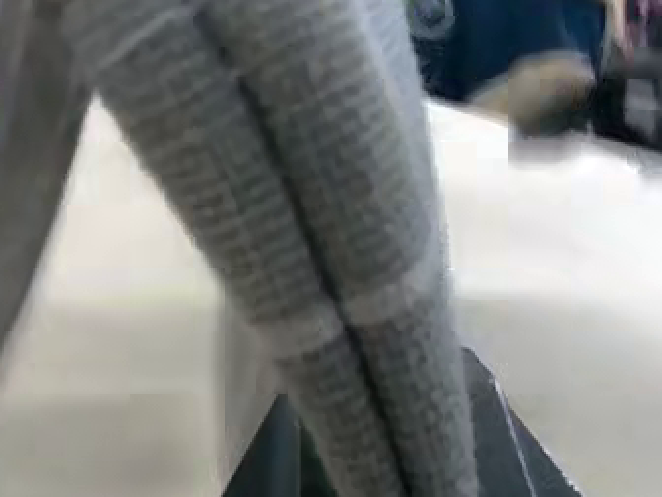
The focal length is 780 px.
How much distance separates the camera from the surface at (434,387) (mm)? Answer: Along the camera's viewing axis, the surface at (434,387) is 57 millimeters out.
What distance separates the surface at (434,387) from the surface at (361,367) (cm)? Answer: Straight-line distance, the surface at (434,387) to the surface at (361,367): 0.6 centimeters.
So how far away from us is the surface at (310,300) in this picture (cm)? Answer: In this image, the depth of the surface at (310,300) is roughly 5.5 centimeters.
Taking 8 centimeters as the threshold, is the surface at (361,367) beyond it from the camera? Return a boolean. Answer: False
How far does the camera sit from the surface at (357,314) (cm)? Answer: The z-distance from the camera to the surface at (357,314) is 5.5 centimeters.
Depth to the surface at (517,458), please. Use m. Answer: Relative to the camera, the surface at (517,458) sits at a depth of 0.068 meters.
